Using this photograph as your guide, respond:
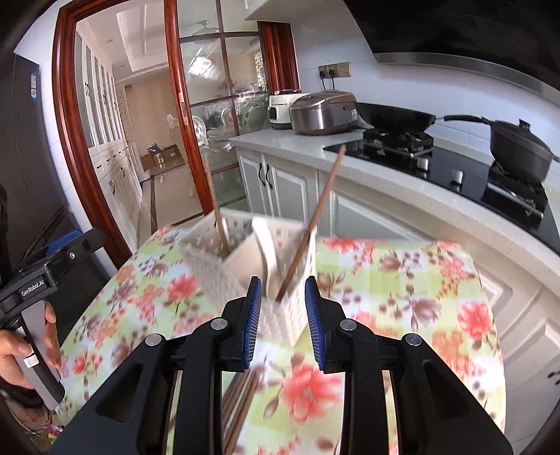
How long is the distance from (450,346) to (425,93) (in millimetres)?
979

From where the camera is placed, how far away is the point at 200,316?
0.32 meters

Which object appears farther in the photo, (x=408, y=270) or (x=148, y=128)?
(x=148, y=128)

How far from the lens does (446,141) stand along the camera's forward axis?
0.67 metres

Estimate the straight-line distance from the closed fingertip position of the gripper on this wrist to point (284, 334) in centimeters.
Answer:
14.0

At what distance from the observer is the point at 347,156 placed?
61.4cm

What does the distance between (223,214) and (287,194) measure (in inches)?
26.90

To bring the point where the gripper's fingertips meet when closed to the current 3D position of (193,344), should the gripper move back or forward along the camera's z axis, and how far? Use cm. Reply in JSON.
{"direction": "back", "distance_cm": 6.3}

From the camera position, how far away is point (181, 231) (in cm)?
54.6

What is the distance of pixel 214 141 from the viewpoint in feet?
4.37

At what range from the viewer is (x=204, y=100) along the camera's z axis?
1165 mm

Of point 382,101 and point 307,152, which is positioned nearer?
point 307,152

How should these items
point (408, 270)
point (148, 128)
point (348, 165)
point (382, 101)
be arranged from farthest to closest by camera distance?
point (148, 128), point (382, 101), point (348, 165), point (408, 270)

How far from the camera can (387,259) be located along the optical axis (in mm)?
370

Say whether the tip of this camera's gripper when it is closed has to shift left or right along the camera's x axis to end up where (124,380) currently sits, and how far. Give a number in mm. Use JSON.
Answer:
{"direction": "left", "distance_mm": 53}

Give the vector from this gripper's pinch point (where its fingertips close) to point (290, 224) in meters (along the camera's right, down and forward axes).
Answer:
(0.008, -0.044, 0.112)

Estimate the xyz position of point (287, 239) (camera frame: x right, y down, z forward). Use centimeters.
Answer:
(0.7, 0.9, 25.4)

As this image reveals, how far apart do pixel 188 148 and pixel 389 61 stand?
124.2 cm

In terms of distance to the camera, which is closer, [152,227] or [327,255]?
[327,255]

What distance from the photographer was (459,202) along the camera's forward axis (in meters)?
0.33

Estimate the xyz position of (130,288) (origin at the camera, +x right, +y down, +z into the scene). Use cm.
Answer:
(-33.9, 12.8, 38.4)

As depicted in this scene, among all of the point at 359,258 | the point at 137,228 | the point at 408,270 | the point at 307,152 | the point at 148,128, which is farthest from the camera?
the point at 148,128

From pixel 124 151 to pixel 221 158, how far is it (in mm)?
2185

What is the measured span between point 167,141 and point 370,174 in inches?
231.36

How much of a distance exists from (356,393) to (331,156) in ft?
2.15

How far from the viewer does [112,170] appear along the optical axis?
1559 millimetres

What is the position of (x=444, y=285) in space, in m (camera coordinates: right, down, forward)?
(0.285, 0.094, 0.293)
